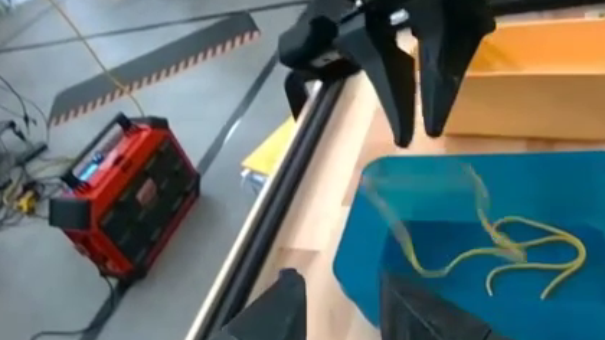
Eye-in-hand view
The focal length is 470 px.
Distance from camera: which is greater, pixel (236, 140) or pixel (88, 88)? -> pixel (88, 88)
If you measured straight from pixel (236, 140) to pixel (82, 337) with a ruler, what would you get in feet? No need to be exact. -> roughly 3 ft
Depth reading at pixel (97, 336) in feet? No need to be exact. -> roughly 5 ft
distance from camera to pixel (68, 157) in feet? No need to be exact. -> roughly 8 ft
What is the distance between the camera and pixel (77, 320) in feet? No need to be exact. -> roughly 5 ft
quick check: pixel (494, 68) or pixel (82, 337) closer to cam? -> pixel (494, 68)
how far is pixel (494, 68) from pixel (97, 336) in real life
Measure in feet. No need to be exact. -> roughly 5 ft
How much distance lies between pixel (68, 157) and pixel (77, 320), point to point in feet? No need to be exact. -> roughly 4 ft
